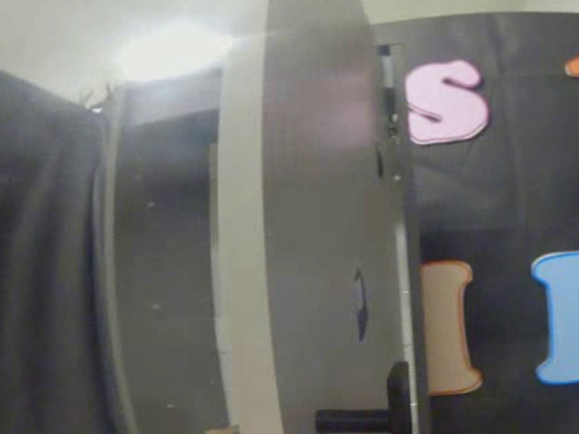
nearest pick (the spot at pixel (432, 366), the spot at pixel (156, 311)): The spot at pixel (156, 311).
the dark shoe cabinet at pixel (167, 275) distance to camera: 0.654 m.
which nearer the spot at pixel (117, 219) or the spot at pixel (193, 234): The spot at pixel (117, 219).
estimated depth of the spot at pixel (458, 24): 0.980 m.
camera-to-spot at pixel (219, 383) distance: 0.725 m.
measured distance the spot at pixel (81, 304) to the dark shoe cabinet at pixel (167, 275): 0.577 m.
